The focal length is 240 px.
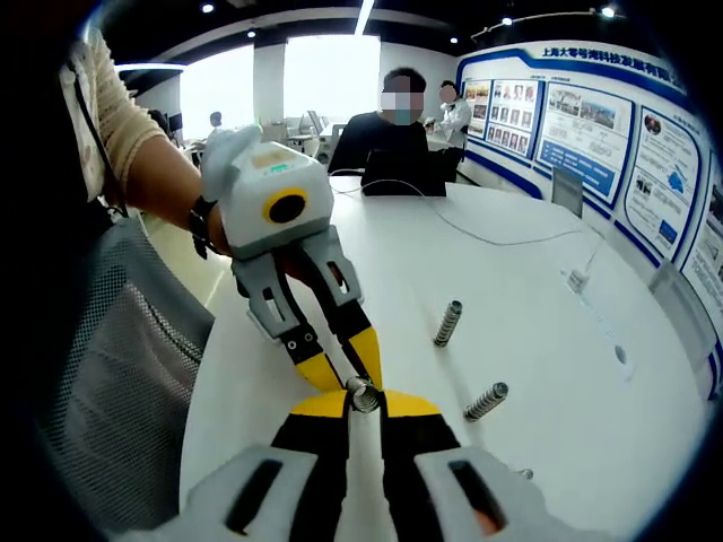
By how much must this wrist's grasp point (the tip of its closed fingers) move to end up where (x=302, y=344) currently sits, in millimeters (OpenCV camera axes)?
(-45, -19, 20)

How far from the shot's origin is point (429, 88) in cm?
309.9

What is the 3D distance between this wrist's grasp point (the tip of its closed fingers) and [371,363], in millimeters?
30

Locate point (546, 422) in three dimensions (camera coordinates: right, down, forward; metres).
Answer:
(0.186, 0.148, 0.157)

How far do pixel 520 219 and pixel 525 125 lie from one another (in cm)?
262.7

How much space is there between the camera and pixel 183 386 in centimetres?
21.0

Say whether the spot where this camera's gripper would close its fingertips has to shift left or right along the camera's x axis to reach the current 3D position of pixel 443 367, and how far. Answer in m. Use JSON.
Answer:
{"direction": "right", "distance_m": 0.074}

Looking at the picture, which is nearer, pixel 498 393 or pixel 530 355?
pixel 498 393

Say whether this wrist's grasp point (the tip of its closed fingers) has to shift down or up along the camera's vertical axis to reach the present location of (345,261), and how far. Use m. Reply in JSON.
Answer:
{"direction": "up", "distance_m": 0.075}

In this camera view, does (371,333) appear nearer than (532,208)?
Yes

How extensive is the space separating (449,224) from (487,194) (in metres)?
0.35

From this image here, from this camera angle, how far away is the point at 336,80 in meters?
2.99

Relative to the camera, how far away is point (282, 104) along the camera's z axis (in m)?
3.17

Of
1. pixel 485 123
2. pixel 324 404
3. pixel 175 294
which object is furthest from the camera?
pixel 485 123

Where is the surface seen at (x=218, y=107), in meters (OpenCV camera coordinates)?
(-2.606, -3.037, 2.774)

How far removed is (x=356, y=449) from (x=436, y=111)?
4657mm

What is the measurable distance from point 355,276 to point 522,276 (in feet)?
1.06

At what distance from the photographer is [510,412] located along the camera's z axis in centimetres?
17.4

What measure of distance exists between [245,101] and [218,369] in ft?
15.30

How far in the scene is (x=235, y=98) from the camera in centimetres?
280.2

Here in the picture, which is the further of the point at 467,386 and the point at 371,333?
the point at 467,386

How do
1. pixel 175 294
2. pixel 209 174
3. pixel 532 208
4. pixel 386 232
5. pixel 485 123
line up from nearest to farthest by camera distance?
pixel 209 174, pixel 175 294, pixel 386 232, pixel 532 208, pixel 485 123

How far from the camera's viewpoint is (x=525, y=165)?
83.91 inches

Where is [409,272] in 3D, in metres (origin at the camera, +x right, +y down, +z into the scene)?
(0.062, -0.009, 0.332)

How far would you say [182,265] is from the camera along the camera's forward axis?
1422mm

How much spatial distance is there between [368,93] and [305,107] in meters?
1.13

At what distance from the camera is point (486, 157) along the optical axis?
9.447 ft
